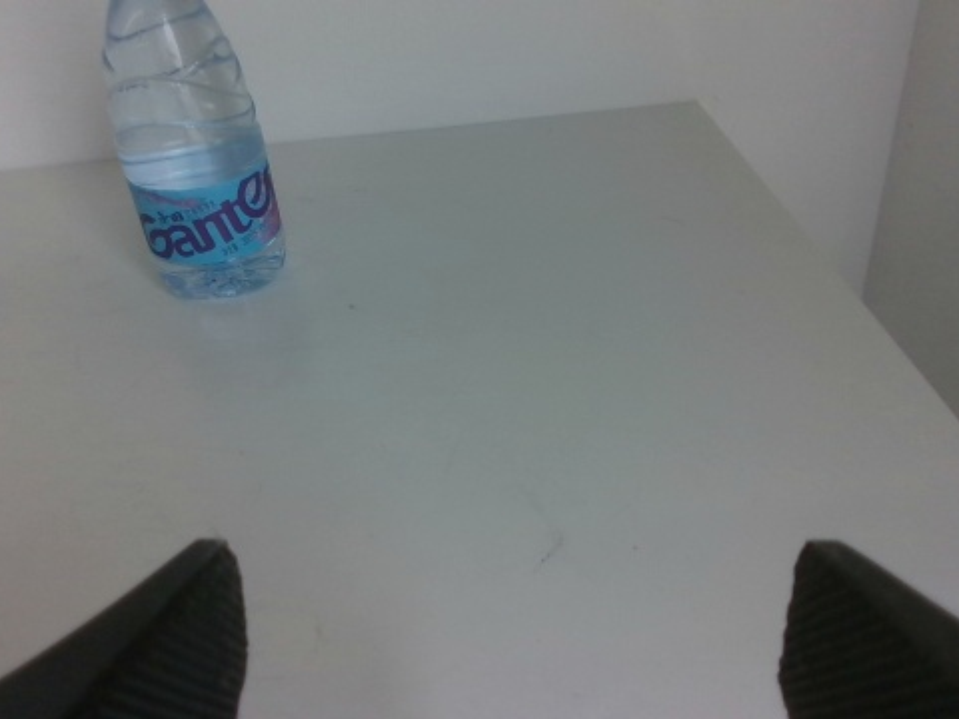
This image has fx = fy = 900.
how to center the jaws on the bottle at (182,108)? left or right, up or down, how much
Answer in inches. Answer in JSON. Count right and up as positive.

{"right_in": -5.3, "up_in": 1.5}

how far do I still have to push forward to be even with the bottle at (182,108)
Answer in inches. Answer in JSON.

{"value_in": 12.5}

